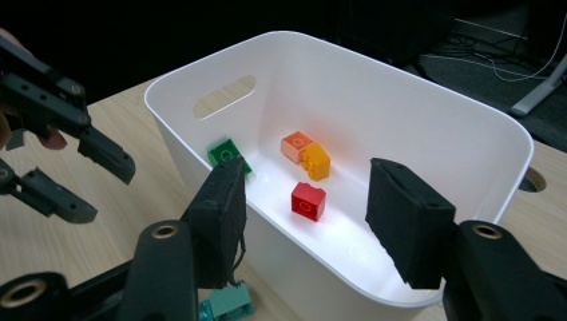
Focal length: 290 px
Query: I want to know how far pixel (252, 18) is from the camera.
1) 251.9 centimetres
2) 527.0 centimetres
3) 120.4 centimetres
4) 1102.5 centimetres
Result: 3)
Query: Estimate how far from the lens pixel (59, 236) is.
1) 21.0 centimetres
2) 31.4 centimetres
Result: 2)
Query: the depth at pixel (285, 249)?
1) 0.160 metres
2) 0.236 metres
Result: 1)
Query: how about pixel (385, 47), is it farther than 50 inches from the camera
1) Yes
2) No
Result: 1)
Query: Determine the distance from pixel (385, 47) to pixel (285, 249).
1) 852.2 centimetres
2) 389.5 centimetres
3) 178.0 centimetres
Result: 3)
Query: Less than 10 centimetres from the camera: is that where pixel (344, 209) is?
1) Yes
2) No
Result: 2)
